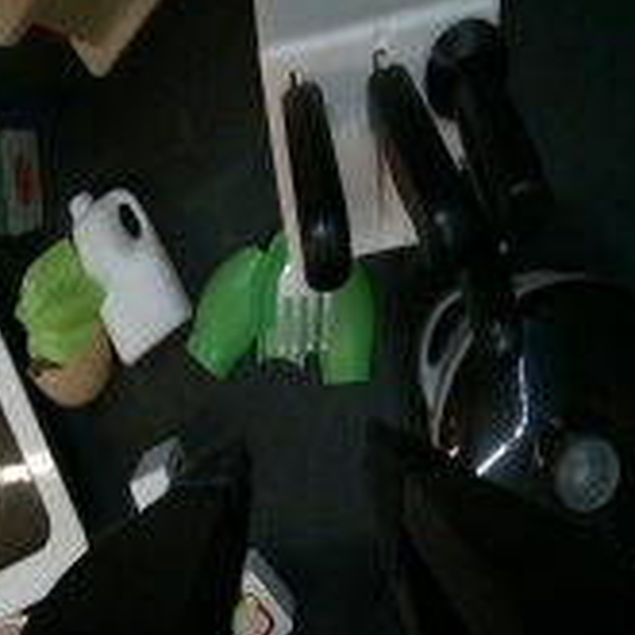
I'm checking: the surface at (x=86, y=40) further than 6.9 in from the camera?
yes
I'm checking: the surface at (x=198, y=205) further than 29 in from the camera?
no
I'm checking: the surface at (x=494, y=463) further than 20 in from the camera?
no
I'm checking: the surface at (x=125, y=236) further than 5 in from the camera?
yes
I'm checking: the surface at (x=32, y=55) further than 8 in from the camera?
yes
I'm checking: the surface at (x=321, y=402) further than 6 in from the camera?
yes
